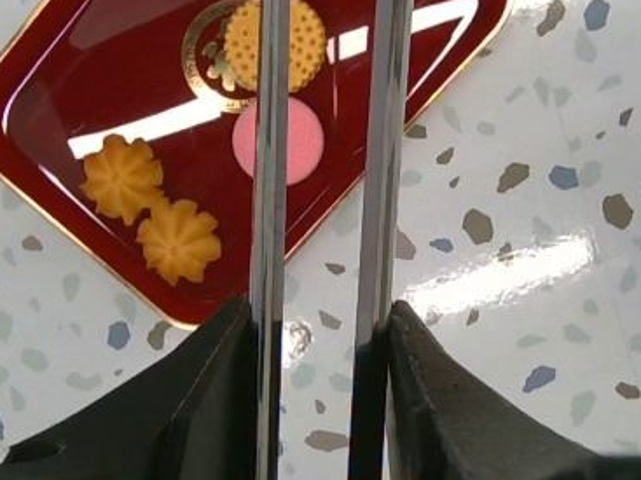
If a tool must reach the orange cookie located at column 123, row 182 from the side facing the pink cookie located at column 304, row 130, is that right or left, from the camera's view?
right
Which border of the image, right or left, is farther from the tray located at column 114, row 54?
right
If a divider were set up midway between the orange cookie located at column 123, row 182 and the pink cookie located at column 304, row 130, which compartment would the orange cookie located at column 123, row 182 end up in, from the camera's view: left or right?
left
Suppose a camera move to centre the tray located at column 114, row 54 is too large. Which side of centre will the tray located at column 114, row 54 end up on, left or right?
right
